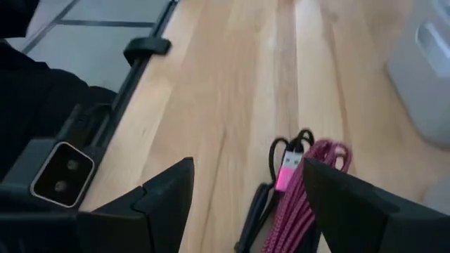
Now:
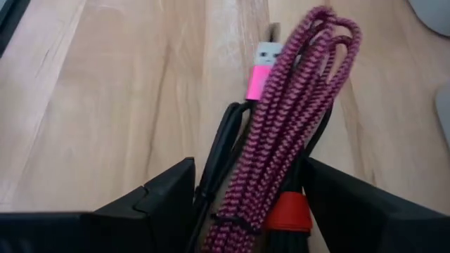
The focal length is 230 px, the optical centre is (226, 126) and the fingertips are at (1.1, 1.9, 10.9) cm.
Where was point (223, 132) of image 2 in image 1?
[256, 204]
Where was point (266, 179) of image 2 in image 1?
[286, 246]
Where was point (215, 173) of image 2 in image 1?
[249, 235]
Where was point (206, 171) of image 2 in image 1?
[243, 232]
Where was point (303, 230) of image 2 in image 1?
out of view
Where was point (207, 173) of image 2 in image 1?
[244, 233]
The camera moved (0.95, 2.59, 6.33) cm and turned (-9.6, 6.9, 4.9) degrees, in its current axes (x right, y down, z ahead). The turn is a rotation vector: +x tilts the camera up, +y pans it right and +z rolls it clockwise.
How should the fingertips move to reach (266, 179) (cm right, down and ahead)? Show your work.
In image 1: (286, 246)
Lens distortion: small, but the parallax is too slight for a reliable depth
Depth by eye: about 9.0 cm
Right of the camera = (x - centre x) * depth / focal length = (266 - 226) * 9.0 / 230 = 1.6 cm
Down from the camera = (y - centre y) * depth / focal length = (179 - 126) * 9.0 / 230 = 2.1 cm
Offset = (right, down, depth) - fingertips = (1.6, 2.1, 9.0) - (1.1, 1.9, 10.9) = (0.5, 0.2, -1.9) cm
Between the fingers? yes
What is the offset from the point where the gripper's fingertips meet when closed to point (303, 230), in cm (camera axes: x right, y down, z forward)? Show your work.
In image 1: out of view, so can't triangulate
Depth by eye: about 9.3 cm
Right of the camera = (x - centre x) * depth / focal length = (303 - 226) * 9.3 / 230 = 3.1 cm
Down from the camera = (y - centre y) * depth / focal length = (230 - 126) * 9.3 / 230 = 4.2 cm
Offset = (right, down, depth) - fingertips = (3.1, 4.2, 9.3) - (1.1, 1.9, 10.9) = (2.0, 2.3, -1.6) cm
Between the fingers? maybe
